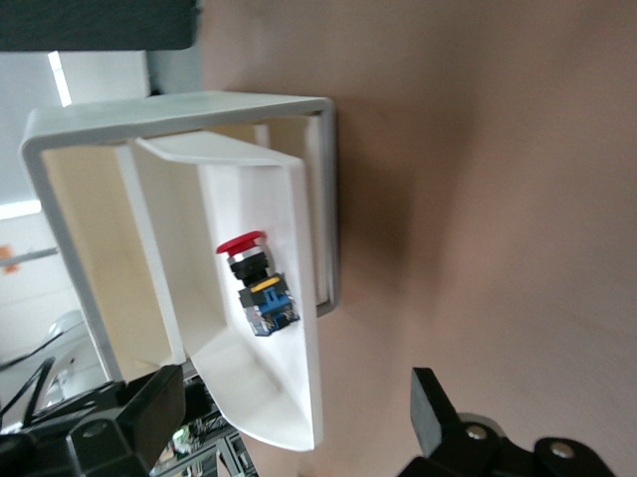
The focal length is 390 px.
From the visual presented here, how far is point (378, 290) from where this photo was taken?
17.82 inches

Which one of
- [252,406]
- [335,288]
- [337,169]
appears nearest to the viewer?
[252,406]

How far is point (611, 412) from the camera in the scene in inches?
10.40

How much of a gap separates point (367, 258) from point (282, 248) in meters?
0.197

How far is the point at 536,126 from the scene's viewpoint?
25.6 centimetres

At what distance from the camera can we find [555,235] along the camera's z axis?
26.4cm

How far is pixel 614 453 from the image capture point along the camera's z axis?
0.886 feet

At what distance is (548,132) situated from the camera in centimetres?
25.0

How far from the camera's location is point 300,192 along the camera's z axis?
24.1 centimetres

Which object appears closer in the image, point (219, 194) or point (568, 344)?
point (568, 344)

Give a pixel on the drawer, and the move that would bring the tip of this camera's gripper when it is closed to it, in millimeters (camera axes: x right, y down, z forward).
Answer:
(300, 398), offset (-10, 82, 191)

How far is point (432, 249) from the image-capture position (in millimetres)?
365

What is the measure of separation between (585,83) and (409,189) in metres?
0.166

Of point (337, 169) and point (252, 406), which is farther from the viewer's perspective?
point (337, 169)

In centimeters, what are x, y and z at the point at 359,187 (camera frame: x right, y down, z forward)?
(4.3, -6.2, 43.2)

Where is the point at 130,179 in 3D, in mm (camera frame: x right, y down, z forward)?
(-168, -56, 338)

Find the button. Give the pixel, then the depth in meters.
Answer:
[254, 283], 0.287 meters

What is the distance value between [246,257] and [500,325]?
21.6 centimetres

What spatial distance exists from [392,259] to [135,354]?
307mm
